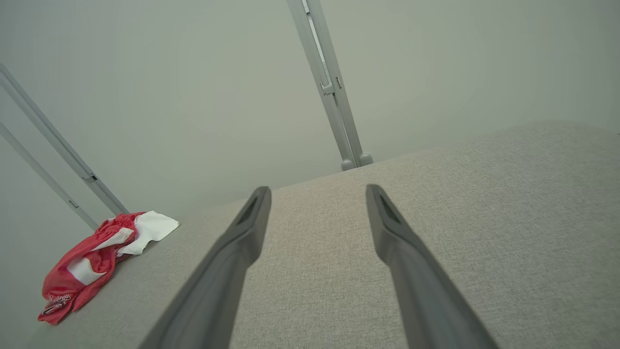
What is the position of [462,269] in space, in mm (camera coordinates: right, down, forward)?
(147, 91, 226)

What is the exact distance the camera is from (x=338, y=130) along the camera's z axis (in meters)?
0.721

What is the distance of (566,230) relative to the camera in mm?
219

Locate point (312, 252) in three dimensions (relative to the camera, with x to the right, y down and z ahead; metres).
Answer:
(0.003, 0.099, 0.301)

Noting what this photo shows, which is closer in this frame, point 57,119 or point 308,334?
point 308,334

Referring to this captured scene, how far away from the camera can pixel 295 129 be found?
28.82 inches

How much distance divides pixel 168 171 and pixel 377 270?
0.845 m

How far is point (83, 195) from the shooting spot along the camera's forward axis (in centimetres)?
85.1

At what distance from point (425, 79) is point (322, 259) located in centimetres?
57.0

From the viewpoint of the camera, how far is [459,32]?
56.5 cm

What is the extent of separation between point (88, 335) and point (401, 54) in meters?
0.830

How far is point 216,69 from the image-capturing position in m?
0.667

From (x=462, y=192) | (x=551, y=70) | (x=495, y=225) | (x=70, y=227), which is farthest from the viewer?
(x=70, y=227)

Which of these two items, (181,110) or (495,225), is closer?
(495,225)

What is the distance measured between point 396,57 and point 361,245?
530 mm

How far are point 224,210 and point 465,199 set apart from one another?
43.6cm

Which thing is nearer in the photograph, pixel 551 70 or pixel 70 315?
pixel 70 315

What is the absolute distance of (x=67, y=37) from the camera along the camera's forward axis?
0.652 meters

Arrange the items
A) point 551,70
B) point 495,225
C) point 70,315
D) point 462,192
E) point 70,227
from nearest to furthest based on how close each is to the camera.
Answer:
point 495,225
point 462,192
point 70,315
point 551,70
point 70,227

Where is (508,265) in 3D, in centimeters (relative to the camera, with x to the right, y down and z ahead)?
(18.2, 8.4, 21.3)

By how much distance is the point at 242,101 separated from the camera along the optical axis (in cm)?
70.6

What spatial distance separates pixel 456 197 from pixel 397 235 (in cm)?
27.2

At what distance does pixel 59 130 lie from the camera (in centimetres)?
81.2
